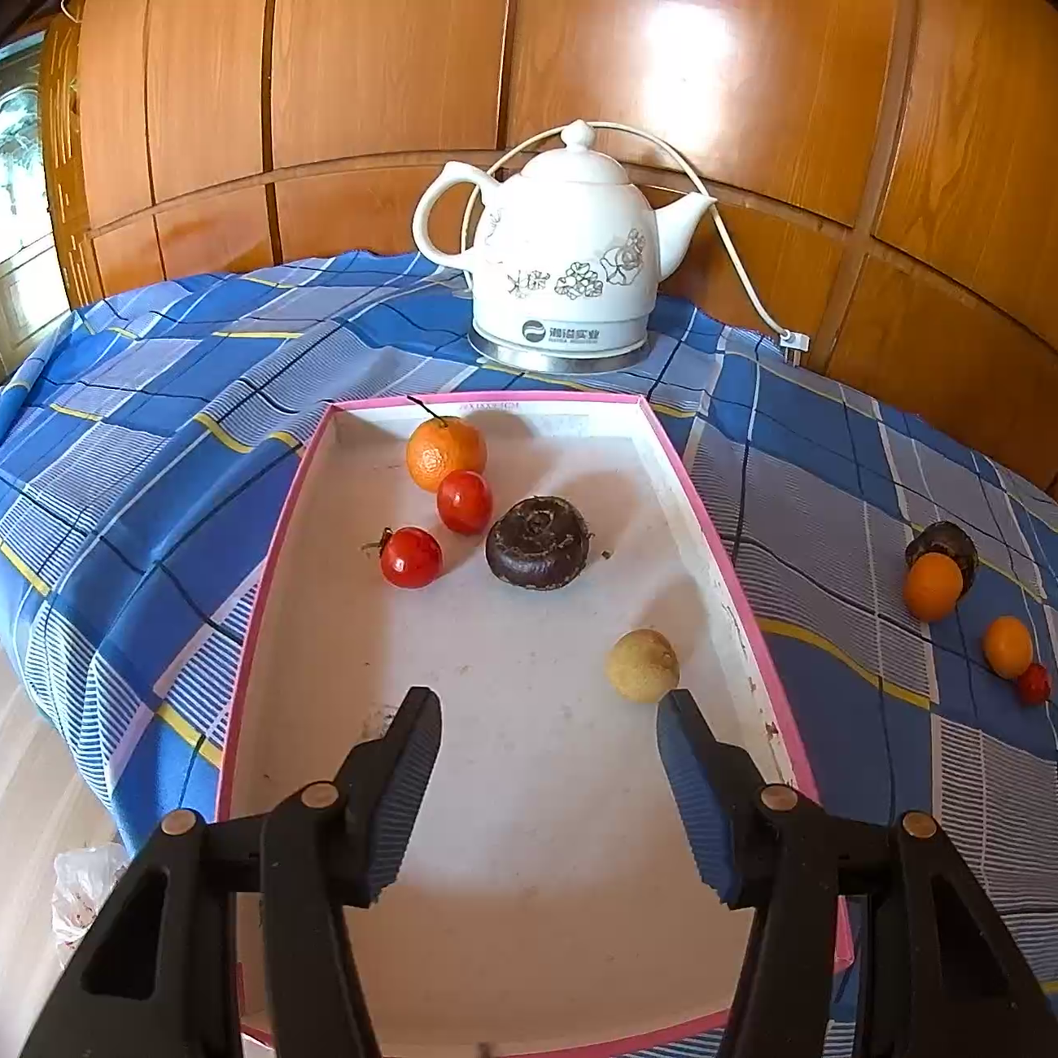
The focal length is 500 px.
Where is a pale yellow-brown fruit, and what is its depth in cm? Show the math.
Pixel: (643, 670)
Edges: (615, 688), (671, 645)
Size in the image = sqrt((671 - 615)^2 + (688 - 645)^2) = 71 px
Physical size ≈ 2.5 cm
Distance = focal length * physical size / size in the image = 500 * 2.5 / 71 = 17.6 cm
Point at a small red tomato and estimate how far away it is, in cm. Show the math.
Pixel: (462, 494)
Edges: (464, 469), (464, 534)
Size in the image = 534 - 469 = 65 px
Physical size ≈ 2.9 cm
Distance = focal length * physical size / size in the image = 500 * 2.9 / 65 = 22.3 cm
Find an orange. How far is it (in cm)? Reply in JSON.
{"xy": [933, 585], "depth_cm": 21.5}
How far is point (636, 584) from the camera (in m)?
0.223
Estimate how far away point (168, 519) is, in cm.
22.9
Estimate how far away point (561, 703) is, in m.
0.182
